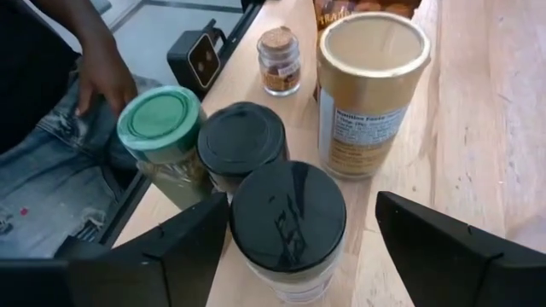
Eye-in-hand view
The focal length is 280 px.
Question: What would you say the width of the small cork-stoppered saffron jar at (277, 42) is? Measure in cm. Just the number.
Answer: 4.0

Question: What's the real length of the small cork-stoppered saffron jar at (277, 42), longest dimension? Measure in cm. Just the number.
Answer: 6.5

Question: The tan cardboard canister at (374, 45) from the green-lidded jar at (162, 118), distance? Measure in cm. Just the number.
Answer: 12.3

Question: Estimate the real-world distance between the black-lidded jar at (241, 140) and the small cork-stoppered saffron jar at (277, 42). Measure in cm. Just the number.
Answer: 15.6

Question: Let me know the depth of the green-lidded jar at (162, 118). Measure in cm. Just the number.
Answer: 14.6

